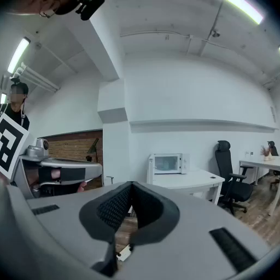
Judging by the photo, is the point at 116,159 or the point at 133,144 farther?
the point at 133,144

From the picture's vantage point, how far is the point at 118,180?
107.2 centimetres

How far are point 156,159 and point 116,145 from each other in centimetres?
56.2

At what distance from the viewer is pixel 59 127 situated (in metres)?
1.328

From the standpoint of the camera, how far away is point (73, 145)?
1.406 meters

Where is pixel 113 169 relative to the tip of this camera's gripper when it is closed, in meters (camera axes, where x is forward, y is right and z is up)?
(0.986, -0.358, -0.370)

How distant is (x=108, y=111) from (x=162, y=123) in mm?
812

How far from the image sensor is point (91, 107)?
1277 mm

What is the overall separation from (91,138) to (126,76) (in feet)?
4.148

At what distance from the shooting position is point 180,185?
1.994 ft

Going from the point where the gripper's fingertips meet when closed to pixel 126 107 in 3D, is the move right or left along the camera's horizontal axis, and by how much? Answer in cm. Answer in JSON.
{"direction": "left", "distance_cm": 16.3}

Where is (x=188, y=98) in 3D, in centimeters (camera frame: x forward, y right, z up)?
(108.6, 74.8, 63.1)

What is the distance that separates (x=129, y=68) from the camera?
121.4 centimetres

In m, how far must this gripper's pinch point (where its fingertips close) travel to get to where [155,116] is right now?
1.104

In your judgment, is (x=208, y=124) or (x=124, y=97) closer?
(x=124, y=97)

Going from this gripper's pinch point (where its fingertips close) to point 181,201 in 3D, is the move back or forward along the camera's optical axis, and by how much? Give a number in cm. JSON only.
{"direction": "back", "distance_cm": 4.5}

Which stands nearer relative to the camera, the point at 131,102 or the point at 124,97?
the point at 124,97

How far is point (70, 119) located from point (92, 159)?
93.6 cm

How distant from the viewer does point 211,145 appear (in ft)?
3.739

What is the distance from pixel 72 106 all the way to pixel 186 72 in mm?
2288

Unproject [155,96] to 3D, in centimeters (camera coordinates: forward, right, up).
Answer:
(113.7, 22.8, 64.3)

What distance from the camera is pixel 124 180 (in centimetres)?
106.3

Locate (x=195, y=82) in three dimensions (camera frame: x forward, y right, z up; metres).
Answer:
(1.097, 0.949, 0.959)

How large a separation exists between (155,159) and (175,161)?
0.826 feet

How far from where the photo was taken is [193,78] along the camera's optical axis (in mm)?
1106
